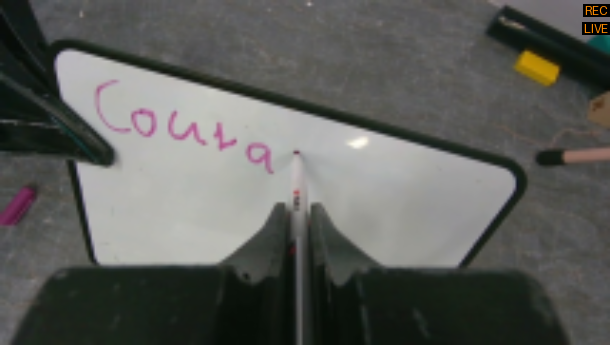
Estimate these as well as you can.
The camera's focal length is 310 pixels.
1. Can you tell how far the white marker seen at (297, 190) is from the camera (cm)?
15.4 centimetres
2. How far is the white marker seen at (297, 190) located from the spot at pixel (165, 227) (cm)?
14.6 centimetres
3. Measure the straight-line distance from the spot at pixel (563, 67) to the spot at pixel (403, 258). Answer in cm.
37.8 centimetres
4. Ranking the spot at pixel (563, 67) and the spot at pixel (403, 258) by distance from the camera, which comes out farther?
the spot at pixel (563, 67)
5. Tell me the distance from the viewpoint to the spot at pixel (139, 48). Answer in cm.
37.8 centimetres
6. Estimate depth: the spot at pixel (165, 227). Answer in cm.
24.6 centimetres
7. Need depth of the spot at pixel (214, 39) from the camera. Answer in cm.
39.0 centimetres
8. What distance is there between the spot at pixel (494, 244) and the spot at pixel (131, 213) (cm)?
36.8 centimetres
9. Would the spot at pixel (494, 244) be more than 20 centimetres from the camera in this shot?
yes
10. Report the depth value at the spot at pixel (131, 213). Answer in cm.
24.3 centimetres
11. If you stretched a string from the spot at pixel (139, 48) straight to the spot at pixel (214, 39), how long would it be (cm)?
9.2 centimetres
